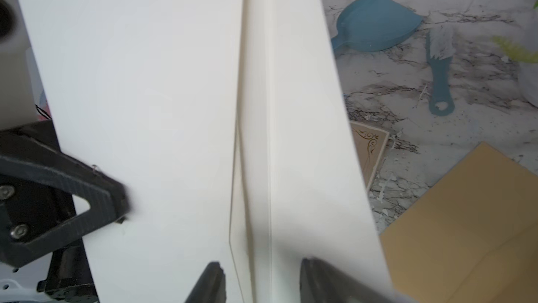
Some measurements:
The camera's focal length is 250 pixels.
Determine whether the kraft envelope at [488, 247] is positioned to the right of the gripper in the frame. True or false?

True

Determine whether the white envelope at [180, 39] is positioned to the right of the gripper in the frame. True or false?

False

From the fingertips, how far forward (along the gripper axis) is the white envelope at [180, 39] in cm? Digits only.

2.4

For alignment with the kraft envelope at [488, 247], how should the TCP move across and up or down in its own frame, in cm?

right by 26.5 and down by 14.5

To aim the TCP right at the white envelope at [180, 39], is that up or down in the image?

up

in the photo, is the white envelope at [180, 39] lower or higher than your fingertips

Higher

